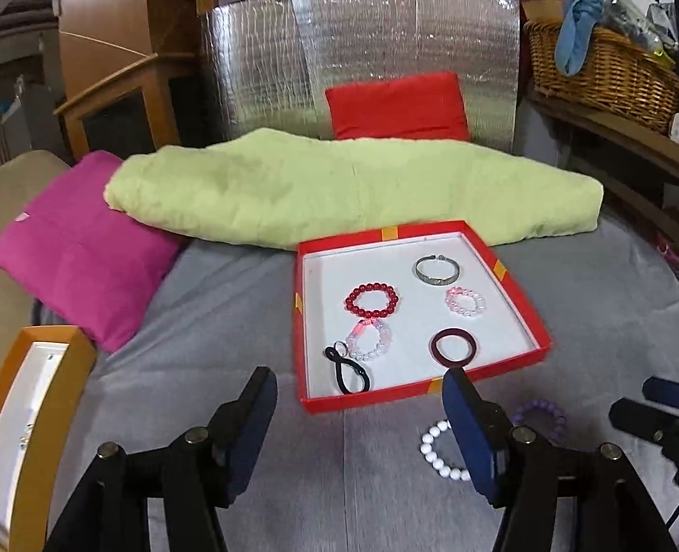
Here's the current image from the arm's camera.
farther object (the spot at pixel (470, 442) | the spot at pixel (286, 297)): the spot at pixel (286, 297)
the spot at pixel (438, 362) to the spot at pixel (286, 297) dist: 8.6 inches
depth margin the spot at pixel (196, 104) over the spot at pixel (438, 362): 21.6 inches
viewer distance to the spot at pixel (485, 489): 2.4 inches
further back: the spot at pixel (191, 306) or the spot at pixel (417, 166): the spot at pixel (417, 166)
